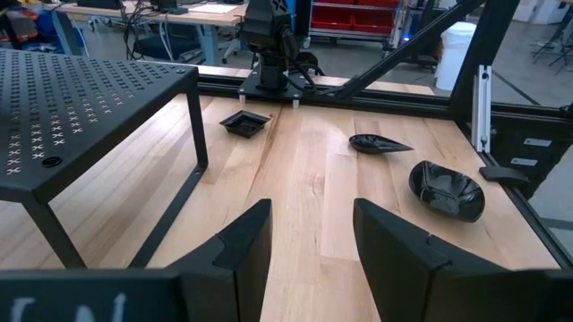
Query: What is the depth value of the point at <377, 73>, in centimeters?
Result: 53.0 cm
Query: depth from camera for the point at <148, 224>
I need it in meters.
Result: 0.311 m
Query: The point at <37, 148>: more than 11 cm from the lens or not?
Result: Yes
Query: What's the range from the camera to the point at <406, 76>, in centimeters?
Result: 340.0 cm
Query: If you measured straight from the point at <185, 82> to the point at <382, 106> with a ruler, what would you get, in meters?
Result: 0.396 m
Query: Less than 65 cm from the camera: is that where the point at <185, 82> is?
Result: Yes
